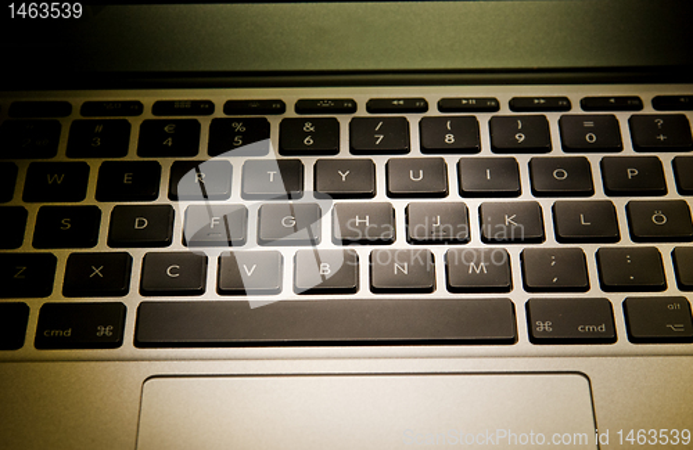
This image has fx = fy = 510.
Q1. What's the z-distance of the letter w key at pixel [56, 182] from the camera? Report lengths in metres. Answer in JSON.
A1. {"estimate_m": 0.132}

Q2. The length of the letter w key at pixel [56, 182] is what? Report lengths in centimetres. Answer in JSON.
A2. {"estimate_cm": 1.7}

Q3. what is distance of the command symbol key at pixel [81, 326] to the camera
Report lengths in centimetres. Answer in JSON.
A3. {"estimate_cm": 12.1}

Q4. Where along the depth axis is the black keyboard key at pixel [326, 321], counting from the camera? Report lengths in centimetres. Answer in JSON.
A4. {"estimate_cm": 12.1}

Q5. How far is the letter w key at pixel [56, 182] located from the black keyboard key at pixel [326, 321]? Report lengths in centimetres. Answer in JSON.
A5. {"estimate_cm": 8.0}

